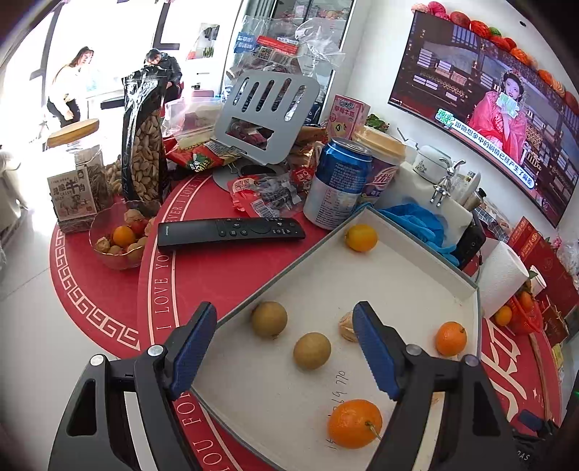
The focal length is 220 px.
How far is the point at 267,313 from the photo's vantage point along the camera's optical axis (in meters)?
0.149

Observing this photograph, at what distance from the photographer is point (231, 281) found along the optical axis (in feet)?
0.640

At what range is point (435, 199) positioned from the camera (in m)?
0.269

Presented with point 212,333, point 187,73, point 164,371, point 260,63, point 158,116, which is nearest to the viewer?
point 164,371

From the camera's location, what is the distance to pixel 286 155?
25.2 cm

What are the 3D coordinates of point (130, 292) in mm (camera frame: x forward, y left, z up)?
(231, 197, -57)

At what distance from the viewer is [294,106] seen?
23.7 centimetres

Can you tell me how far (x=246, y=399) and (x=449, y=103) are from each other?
6.543 ft

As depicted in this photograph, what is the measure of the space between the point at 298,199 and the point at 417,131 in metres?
1.790

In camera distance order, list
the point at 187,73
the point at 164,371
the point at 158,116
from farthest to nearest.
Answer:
1. the point at 187,73
2. the point at 158,116
3. the point at 164,371

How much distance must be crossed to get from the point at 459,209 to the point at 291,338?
0.297 metres

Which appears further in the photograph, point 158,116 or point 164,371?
point 158,116

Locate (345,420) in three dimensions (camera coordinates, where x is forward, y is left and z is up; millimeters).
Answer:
(98, -36, -101)

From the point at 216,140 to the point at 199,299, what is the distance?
0.262 metres

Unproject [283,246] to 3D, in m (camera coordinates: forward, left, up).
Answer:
(0.242, 0.000, 0.001)

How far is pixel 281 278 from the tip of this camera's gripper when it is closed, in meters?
0.042

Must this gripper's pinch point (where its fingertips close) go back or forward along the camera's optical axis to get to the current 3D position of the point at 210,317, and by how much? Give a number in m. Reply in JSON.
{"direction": "back", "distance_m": 0.030}

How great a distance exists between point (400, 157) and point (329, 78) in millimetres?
1810

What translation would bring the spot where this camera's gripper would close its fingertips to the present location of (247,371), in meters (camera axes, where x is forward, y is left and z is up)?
(0.005, 0.025, -0.051)

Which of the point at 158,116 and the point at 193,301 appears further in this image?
the point at 158,116

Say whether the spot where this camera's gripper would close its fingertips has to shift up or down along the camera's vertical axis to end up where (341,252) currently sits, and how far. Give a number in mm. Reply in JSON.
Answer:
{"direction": "up", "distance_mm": 29}

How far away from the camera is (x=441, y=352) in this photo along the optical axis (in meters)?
0.163

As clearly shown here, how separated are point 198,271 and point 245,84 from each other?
0.944 ft

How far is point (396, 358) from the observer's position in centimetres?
6.6

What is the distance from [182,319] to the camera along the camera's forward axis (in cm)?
15.5

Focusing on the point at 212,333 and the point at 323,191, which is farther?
the point at 323,191

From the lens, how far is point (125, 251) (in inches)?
9.97
